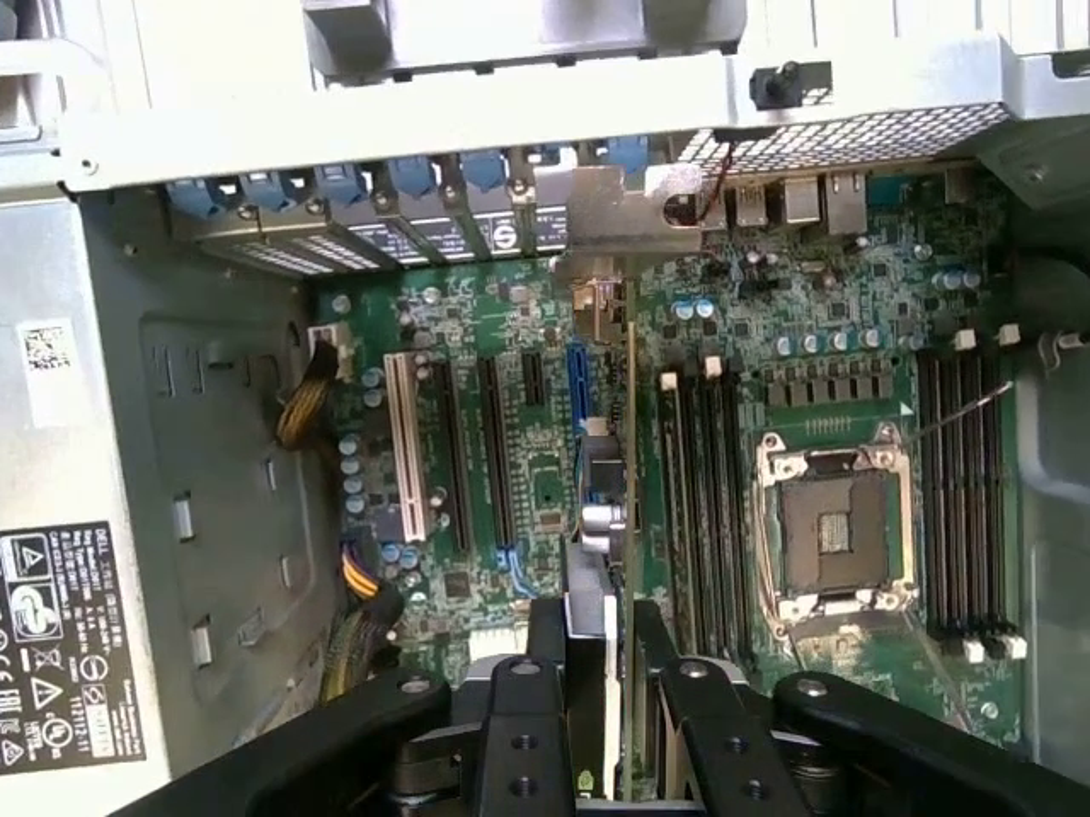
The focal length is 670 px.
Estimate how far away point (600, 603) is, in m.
0.136
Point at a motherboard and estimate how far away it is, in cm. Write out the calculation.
Position in the image: (826, 526)
Edges: (340, 476), (1014, 458)
Apparent size = sqrt((1014 - 340)^2 + (476 - 458)^2) = 674 px
Actual size: about 32.0 cm
Depth = focal length * actual size / apparent size = 670 * 32.0 / 674 = 31.8 cm
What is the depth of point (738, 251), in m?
0.306
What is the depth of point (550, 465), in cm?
31.5
